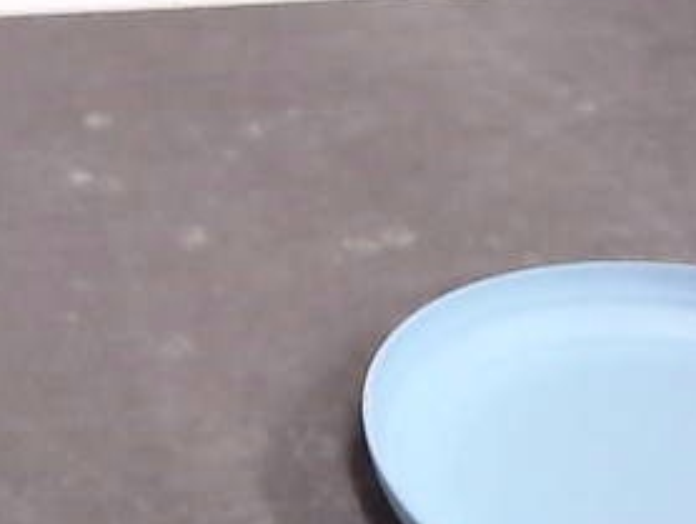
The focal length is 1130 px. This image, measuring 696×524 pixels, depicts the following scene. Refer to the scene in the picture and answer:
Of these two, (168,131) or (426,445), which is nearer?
(426,445)

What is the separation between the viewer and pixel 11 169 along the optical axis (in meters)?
0.530

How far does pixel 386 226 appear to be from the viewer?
1.654 feet

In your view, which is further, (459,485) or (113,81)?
(113,81)

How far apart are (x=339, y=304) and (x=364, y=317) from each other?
1.2 cm

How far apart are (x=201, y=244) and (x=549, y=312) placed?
15.1 cm

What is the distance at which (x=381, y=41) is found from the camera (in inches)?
28.96

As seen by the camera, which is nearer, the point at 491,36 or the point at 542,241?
the point at 542,241

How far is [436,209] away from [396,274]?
0.069 meters

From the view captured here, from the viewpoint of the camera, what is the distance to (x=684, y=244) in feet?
1.662

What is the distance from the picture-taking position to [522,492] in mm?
341

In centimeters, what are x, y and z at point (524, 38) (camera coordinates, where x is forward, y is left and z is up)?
(75.4, -10.9, 13.9)

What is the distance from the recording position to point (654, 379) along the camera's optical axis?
1.306ft

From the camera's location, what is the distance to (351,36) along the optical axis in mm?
743

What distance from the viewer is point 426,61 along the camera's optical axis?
0.705 metres

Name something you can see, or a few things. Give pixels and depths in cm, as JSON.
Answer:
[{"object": "plate", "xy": [689, 487], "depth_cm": 34.9}]

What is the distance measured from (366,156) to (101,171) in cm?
13.1

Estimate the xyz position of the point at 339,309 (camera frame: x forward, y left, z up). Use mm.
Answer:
(436, 3, -18)
